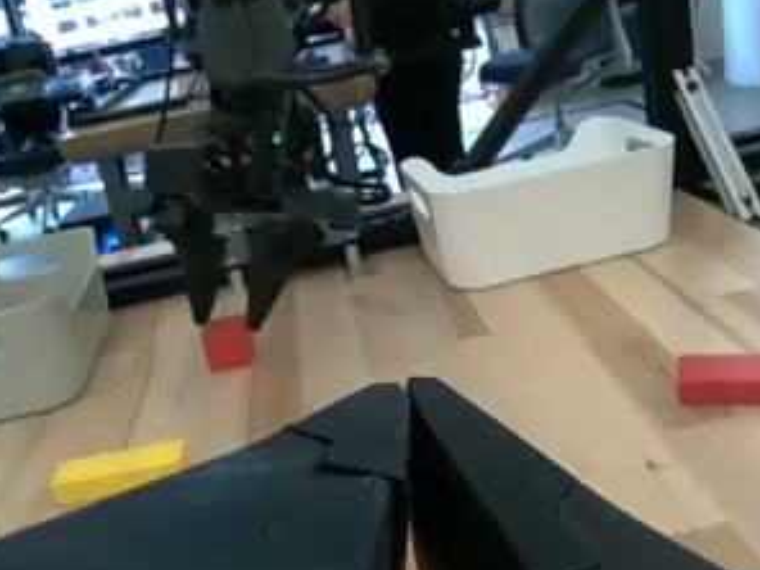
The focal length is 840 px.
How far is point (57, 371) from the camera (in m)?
0.584
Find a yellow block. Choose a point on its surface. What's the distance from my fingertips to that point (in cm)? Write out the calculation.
Where the fingertips would meet: pixel (399, 418), depth: about 11.0 cm
Yellow block: pixel (75, 478), depth: about 46.4 cm
Ahead = object depth - fingertip depth = 46.4 - 11.0 = 35.4 cm
Right of the fingertips: about -14.8 cm
Down from the fingertips: about 9.6 cm
Straight-line distance = sqrt(ahead^2 + right^2 + down^2) = sqrt(35.4^2 + (-14.8)^2 + 9.6^2) = 39.6 cm
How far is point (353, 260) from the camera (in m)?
0.742
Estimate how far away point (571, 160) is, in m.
0.742
